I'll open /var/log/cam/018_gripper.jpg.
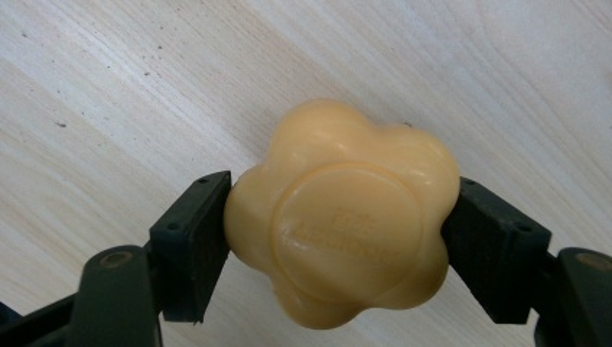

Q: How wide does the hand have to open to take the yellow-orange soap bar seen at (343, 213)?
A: 5.8 cm
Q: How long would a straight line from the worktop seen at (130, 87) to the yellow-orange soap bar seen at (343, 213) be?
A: 11.2 cm
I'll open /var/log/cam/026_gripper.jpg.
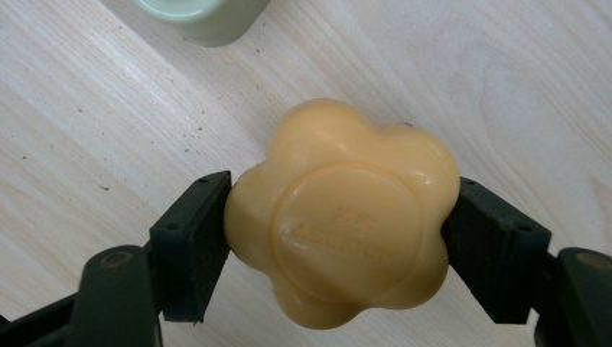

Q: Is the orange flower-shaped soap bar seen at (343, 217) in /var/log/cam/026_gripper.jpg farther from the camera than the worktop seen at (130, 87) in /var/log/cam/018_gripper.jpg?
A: No
